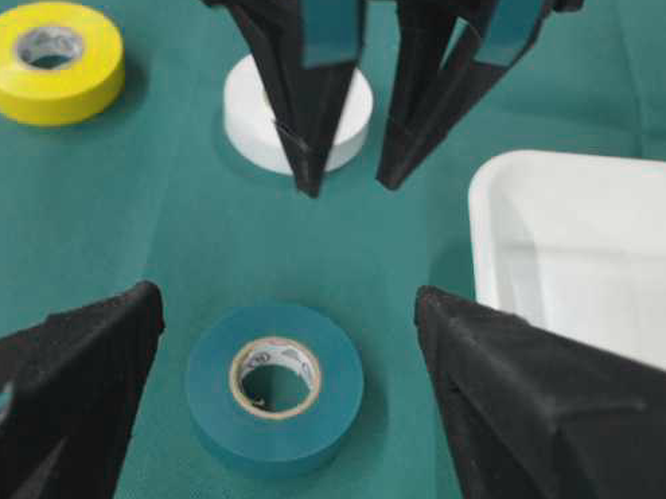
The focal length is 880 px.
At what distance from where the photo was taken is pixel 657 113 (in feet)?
1.618

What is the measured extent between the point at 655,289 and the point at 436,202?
11.2 centimetres

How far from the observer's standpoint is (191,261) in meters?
0.400

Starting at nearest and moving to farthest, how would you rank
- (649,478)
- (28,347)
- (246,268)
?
1. (649,478)
2. (28,347)
3. (246,268)

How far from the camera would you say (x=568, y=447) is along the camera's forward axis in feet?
0.300

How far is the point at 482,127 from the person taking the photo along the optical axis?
1.550 ft

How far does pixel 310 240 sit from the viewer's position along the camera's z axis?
415mm

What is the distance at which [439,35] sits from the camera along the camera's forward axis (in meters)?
0.252

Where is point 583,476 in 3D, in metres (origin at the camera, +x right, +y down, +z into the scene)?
(0.025, 0.023, 0.088)

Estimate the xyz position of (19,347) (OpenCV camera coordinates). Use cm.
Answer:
(-4.0, 1.3, 11.1)

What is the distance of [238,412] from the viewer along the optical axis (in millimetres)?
339

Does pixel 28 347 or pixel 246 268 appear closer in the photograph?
pixel 28 347

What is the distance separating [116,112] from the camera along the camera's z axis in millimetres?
452

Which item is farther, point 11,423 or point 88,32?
point 88,32

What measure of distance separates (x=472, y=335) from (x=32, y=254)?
311mm

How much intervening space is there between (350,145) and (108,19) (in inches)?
6.58

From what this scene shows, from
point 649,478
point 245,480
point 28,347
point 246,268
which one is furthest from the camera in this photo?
point 246,268

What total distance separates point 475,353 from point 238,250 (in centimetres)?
29.1

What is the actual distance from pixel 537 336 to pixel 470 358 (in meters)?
0.011

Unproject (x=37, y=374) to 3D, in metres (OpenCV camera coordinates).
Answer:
(-0.034, 0.014, 0.100)

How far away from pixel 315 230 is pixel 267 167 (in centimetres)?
4.5

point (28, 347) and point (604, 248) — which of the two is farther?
point (604, 248)

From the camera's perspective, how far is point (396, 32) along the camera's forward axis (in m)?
0.514
